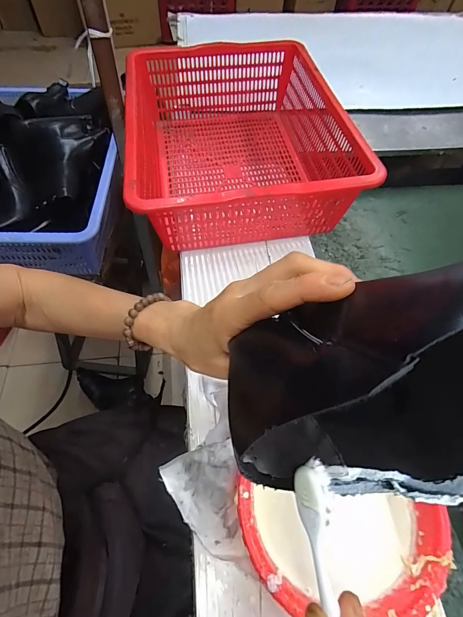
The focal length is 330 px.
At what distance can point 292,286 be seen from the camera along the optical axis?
179mm

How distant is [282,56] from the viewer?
68.6cm

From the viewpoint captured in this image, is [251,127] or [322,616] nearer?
[322,616]

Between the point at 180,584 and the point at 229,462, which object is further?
the point at 180,584

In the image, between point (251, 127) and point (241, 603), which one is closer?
point (241, 603)

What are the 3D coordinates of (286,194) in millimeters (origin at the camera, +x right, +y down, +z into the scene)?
(75, -160, 443)

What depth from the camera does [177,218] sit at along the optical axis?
47.8cm

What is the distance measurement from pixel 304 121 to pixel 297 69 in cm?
11.3

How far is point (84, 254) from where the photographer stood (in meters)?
0.587

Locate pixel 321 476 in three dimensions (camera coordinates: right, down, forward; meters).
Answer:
(0.048, 0.088, 0.186)

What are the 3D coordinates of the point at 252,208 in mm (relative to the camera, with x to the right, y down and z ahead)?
(30, -155, 490)

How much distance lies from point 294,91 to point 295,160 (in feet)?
0.619

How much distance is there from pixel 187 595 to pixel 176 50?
0.907 metres

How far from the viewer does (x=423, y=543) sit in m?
0.335

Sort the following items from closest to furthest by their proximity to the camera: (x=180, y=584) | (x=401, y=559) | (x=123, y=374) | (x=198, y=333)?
(x=198, y=333)
(x=401, y=559)
(x=180, y=584)
(x=123, y=374)

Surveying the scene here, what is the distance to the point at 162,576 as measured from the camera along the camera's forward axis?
419mm

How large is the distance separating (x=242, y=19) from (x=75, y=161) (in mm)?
971

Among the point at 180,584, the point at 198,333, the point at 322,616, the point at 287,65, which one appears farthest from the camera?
the point at 287,65

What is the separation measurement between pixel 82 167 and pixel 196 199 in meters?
0.273

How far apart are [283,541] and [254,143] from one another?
71.7 centimetres

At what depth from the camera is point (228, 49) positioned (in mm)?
665

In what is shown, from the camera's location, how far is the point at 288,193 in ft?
1.454

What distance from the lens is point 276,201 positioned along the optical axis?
0.482 metres
